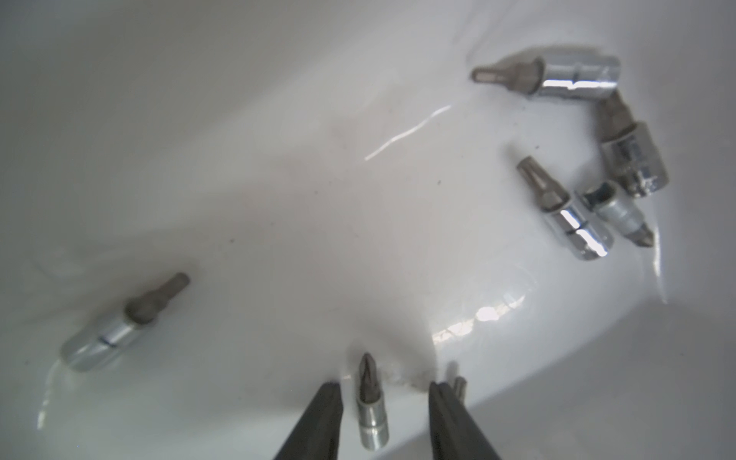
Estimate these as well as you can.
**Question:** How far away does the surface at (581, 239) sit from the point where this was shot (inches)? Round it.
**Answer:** Around 3 inches.

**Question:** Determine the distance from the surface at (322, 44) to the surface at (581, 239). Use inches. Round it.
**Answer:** Around 4 inches.

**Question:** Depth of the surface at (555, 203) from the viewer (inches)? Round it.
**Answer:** Around 3 inches.

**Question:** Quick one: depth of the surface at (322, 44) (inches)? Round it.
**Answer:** Around 3 inches.

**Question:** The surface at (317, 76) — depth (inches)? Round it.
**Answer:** Around 3 inches.

